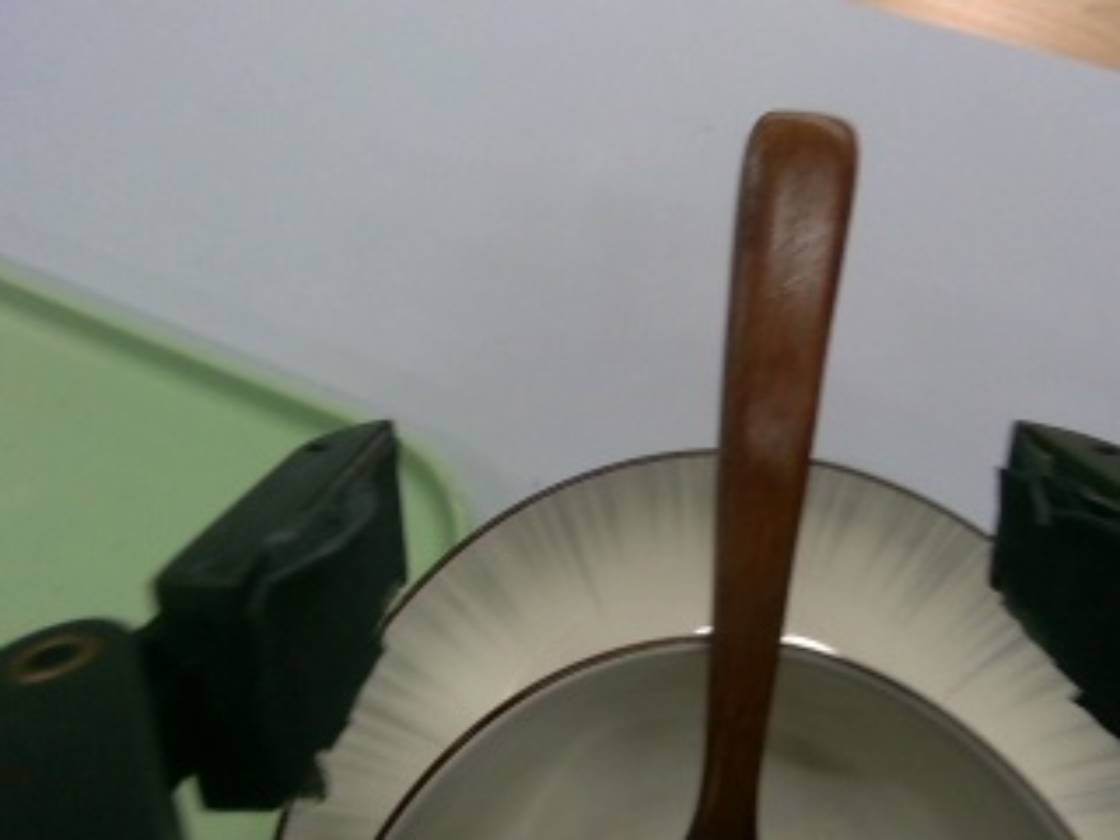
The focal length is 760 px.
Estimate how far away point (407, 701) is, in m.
0.162
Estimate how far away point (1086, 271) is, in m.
0.245
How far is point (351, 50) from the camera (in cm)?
28.3
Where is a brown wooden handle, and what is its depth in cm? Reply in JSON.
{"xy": [799, 148], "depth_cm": 9.9}
